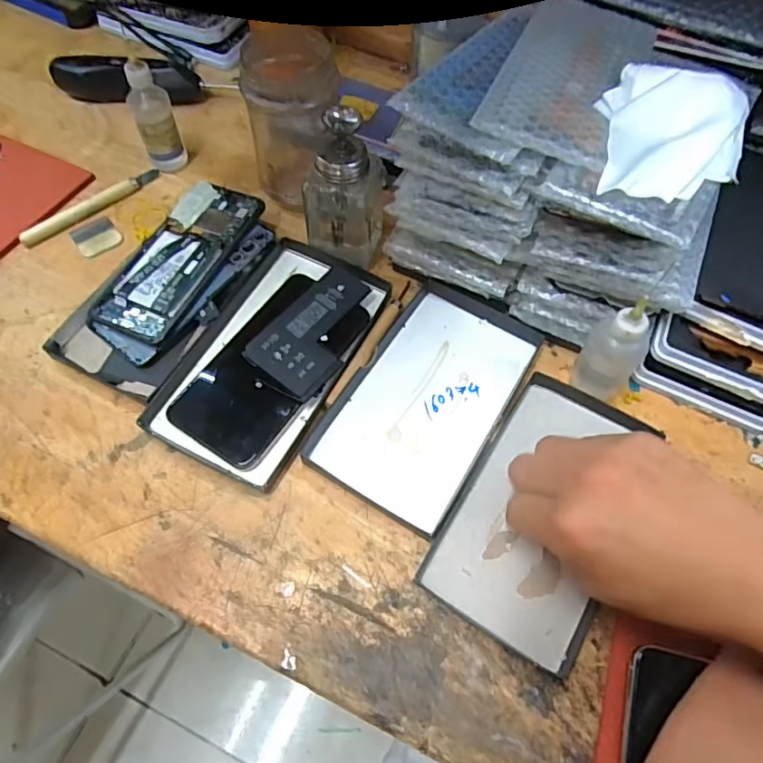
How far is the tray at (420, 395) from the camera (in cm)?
38.1
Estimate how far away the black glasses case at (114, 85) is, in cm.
54.0
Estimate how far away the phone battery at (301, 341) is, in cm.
40.4
